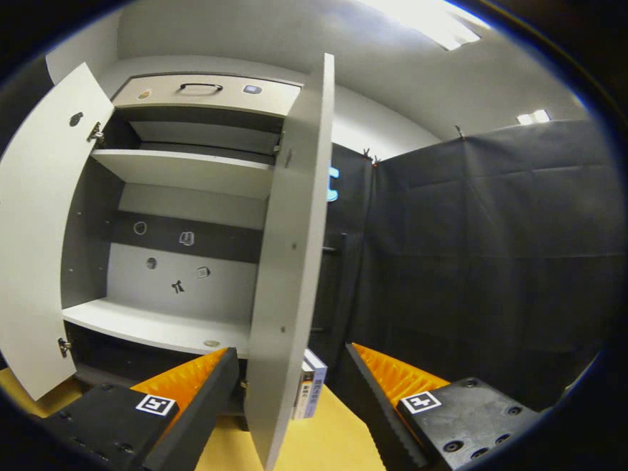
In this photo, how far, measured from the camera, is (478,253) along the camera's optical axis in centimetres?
72.6

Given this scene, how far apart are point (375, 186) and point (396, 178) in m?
0.147

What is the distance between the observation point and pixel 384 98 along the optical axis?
1.724m

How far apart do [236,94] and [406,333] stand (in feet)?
3.835

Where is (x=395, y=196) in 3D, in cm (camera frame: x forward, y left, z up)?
(112.5, -42.9, 23.1)

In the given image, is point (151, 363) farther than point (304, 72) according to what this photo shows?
No

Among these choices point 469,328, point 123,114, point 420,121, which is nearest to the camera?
point 123,114

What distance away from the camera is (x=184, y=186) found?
59.0 centimetres

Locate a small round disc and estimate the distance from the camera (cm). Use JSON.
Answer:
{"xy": [212, 343], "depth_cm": 41.7}

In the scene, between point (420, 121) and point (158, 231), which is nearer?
point (158, 231)

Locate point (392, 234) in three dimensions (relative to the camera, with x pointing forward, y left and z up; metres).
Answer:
(1.097, -0.392, 0.009)

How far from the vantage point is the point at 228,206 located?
0.656 m

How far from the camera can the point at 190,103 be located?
398 millimetres

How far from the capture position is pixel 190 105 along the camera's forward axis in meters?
0.405

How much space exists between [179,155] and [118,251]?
414 millimetres

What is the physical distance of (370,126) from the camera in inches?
63.76

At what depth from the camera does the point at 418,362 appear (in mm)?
781

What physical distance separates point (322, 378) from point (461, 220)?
84.3 cm
